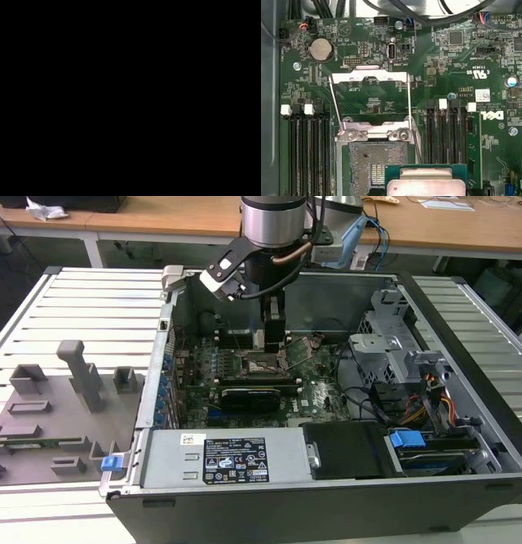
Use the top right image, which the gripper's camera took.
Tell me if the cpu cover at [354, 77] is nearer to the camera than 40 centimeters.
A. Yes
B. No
A.
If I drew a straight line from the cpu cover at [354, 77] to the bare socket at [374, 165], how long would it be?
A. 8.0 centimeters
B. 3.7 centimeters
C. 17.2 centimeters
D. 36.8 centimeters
A.
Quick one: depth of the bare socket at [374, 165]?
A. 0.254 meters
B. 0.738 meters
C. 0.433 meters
A.
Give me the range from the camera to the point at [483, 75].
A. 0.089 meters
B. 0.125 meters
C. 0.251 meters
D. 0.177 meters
C.
